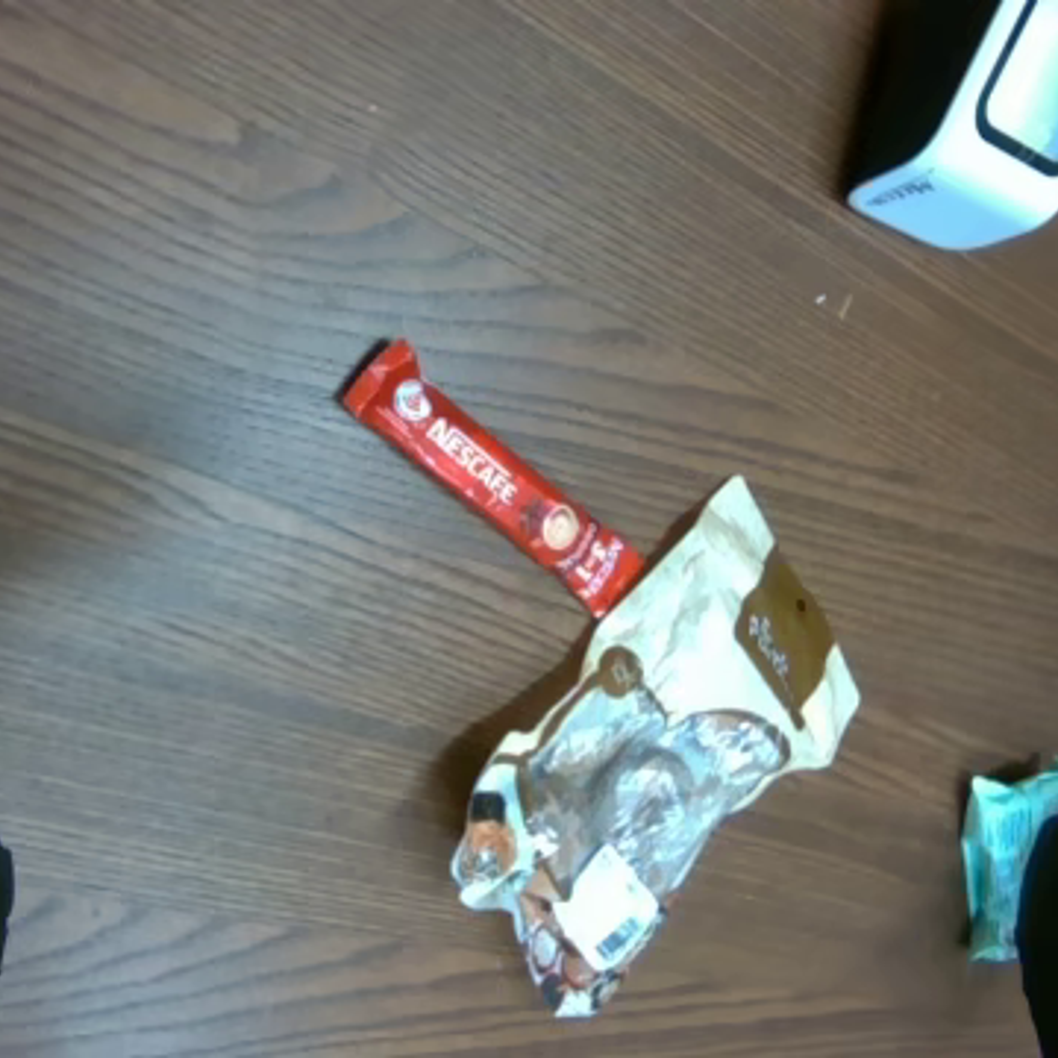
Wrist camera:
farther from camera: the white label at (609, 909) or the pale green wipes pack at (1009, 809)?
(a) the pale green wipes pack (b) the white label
(a)
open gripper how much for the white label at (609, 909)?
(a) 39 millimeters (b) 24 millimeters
(a)
